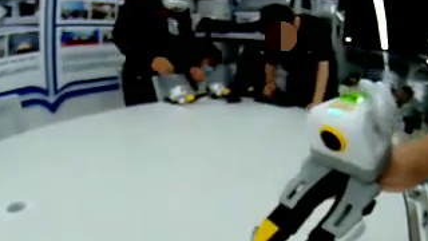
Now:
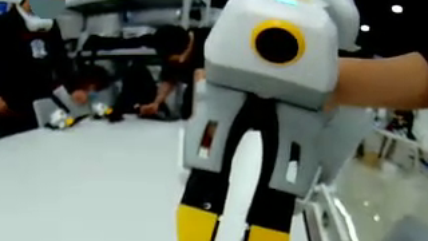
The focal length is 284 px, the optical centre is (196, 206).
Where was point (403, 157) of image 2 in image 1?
out of view
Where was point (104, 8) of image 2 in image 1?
out of view
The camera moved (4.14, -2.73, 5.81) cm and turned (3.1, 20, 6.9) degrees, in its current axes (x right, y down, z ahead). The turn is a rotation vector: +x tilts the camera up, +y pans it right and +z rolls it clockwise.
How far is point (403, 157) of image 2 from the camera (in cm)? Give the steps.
In image 1: out of view, so can't triangulate
Depth ≈ 433.7 cm
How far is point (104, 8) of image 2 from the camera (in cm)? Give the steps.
In image 1: out of view, so can't triangulate
Depth ≈ 227.3 cm
